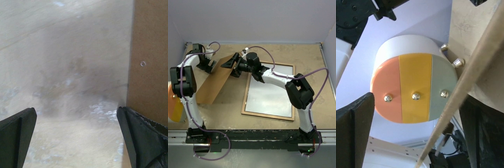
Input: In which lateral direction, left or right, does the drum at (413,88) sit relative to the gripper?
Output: Looks like left.
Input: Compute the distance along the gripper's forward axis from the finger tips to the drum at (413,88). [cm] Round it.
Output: 17 centimetres along the approach axis.
